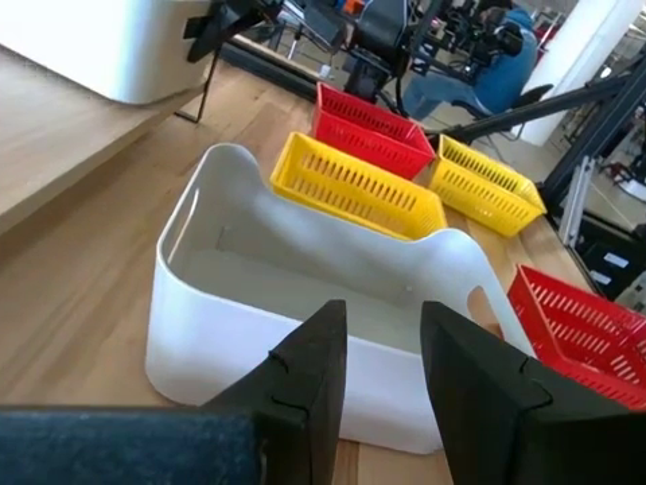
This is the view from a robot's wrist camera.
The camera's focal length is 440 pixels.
**how far ahead of the gripper tips is the white basket at (260,256) along its axis
(Unit: inches)**
Around 8.3 inches.

**The gripper needs to line up with the white basket at (260,256); what side-to-side move does that take? (Unit: inches)**
Left by 3.2 inches.

**7.3 inches forward along the gripper axis — would that still leave it short of the red basket at (380,136)?**
Yes.

**pointing line of jaws within 0.4 inches of the red basket at (380,136)**
No.

